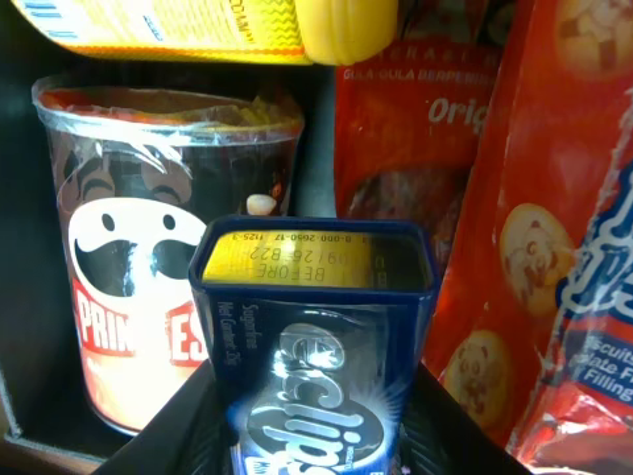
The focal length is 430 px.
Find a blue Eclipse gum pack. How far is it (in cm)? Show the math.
Position in the image: (315, 356)
Edges: (209, 345), (420, 345)
Span in pixels = 420 - 209 = 211 px
Real span ≈ 3.4 cm
Distance = focal length × real span / span in pixels = 430 × 3.4 / 211 = 6.9 cm
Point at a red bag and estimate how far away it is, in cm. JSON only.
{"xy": [609, 304], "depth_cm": 7.1}
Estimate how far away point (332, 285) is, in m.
0.064
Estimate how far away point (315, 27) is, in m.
0.093
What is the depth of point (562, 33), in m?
0.067
